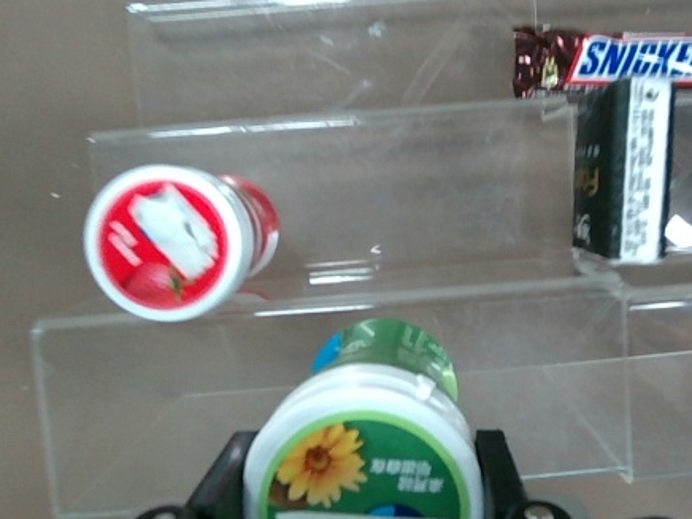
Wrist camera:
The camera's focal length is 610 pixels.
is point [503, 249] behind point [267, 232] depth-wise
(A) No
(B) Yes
B
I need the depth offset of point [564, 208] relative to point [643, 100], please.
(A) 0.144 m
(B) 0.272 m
A
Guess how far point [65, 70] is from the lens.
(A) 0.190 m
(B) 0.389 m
B
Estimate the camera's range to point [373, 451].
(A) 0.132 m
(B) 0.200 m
A
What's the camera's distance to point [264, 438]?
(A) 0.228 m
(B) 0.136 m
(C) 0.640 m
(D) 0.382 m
B
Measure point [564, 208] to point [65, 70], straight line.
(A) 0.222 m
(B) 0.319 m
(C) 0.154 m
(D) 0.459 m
B
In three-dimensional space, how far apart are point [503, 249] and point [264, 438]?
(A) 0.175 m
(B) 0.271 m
B
